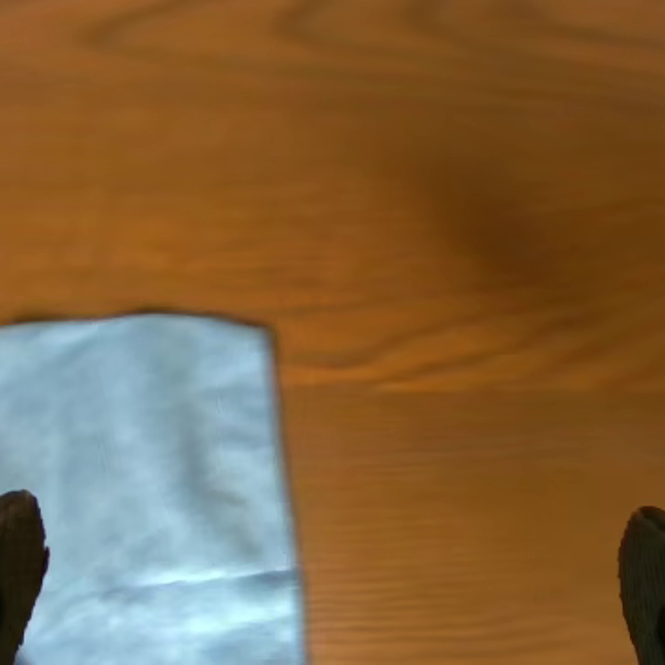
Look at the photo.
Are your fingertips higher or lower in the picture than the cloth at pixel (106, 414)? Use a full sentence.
The fingertips are lower in the picture.
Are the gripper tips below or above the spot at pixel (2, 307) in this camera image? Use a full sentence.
The gripper tips appear below the spot at pixel (2, 307) in the camera image.
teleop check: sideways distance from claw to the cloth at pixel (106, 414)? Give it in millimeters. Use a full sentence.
The lateral move that lines the hand up with the cloth at pixel (106, 414) is 132 mm left.
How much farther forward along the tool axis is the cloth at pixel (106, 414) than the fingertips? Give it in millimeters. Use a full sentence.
Along where the gripper points, the separation between its tips and the cloth at pixel (106, 414) is 226 mm.
